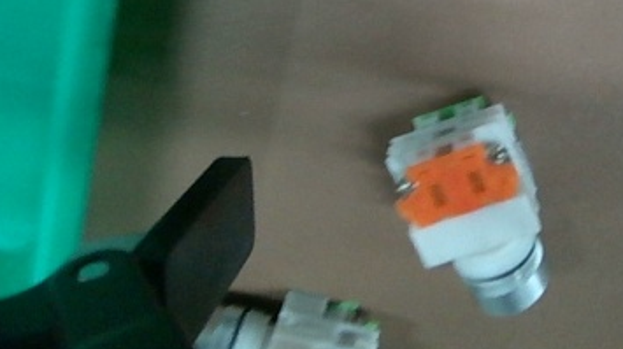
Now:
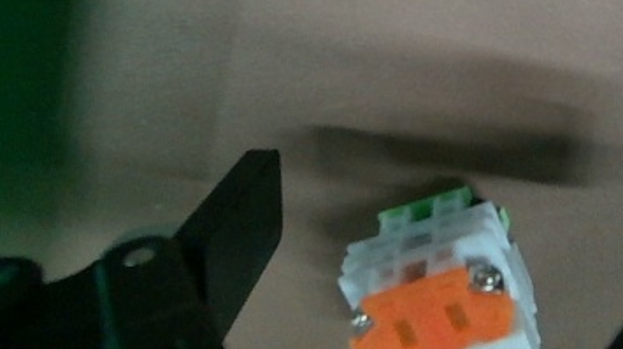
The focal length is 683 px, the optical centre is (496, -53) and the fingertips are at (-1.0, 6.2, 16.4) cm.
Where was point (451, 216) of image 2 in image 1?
[470, 115]
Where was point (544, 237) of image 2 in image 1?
[544, 141]
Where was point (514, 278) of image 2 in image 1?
[518, 158]
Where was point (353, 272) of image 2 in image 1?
[396, 155]
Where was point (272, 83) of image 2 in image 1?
[335, 15]
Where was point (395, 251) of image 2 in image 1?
[428, 139]
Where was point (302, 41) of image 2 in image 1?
out of view
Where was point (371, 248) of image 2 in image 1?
[409, 139]
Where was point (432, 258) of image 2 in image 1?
[457, 140]
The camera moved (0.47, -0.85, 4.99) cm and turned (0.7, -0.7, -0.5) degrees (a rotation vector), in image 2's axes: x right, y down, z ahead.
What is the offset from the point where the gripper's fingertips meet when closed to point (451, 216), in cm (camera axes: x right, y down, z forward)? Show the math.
Same point in image 1: (470, 115)
Lens distortion: small
Without the rotation = (470, 115) rotated by (-0.7, 0.7, 0.5) degrees = (477, 124)
Shift in y = 124 - 216 = -92 px
Pixels from centre = 124 - (-53) = 177 px
Depth = (focal length × move down - pixels from centre × move ahead) / shift = (683 × (-0.85) - 177 × 4.99) / (-92) = (-580.55 - 883.23) / (-92) = -1463.78 / (-92) = 15.9 cm
Right of the camera = (x - centre x) × depth / focal length = (451 - 496) × 15.9 / 683 = -1.0 cm
Down from the camera = (y - centre y) × depth / focal length = (216 - (-53)) × 15.9 / 683 = 6.3 cm
From the fingertips = (right, down, depth) - fingertips = (-1.0, 6.3, 15.9) - (-1.0, 6.2, 16.4) = (0.0, 0.1, -0.5) cm
Between the fingers? yes
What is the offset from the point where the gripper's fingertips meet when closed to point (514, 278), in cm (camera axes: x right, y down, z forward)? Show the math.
Same point in image 1: (518, 158)
Lens distortion: small
Without the rotation = (518, 158) rotated by (-0.7, 0.7, 0.5) degrees = (525, 167)
Shift in y = 167 - 278 = -111 px
Pixels from centre = 167 - (-53) = 220 px
Depth = (focal length × move down - pixels from centre × move ahead) / shift = (683 × (-0.85) - 220 × 4.99) / (-111) = (-580.55 - 1097.8) / (-111) = -1678.35 / (-111) = 15.1 cm
Right of the camera = (x - centre x) × depth / focal length = (514 - 496) × 15.1 / 683 = 0.4 cm
Down from the camera = (y - centre y) × depth / focal length = (278 - (-53)) × 15.1 / 683 = 7.3 cm
From the fingertips = (right, down, depth) - fingertips = (0.4, 7.3, 15.1) - (-1.0, 6.2, 16.4) = (1.4, 1.1, -1.3) cm
Between the fingers? maybe
